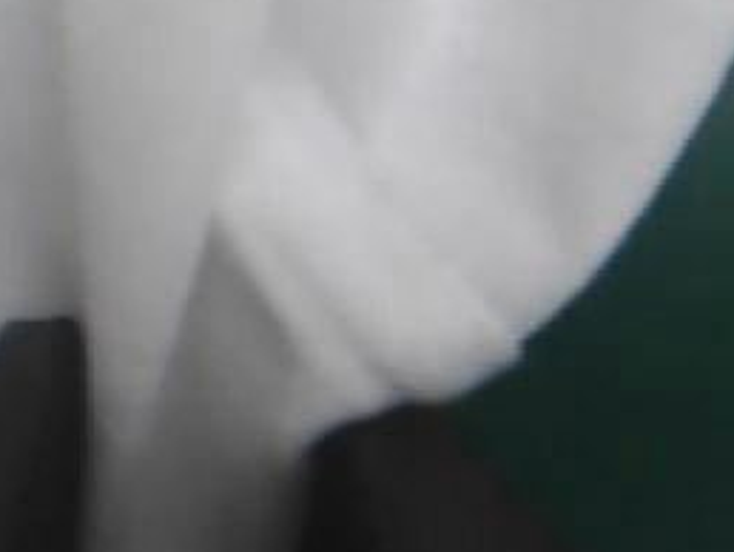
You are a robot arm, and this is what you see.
Query: Range to the point at (x=149, y=459)?
A. 22 centimeters
B. 7 centimeters
C. 39 centimeters
D. 13 centimeters
Result: D
Query: please estimate depth for the point at (x=12, y=209)
A. 6 centimeters
B. 12 centimeters
Result: B
Query: Looking at this photo, what's the depth of the point at (x=428, y=55)?
A. 12 centimeters
B. 24 centimeters
Result: A
Query: Depth to the point at (x=482, y=260), please.
A. 6 centimeters
B. 3 centimeters
C. 26 centimeters
D. 12 centimeters
Result: D
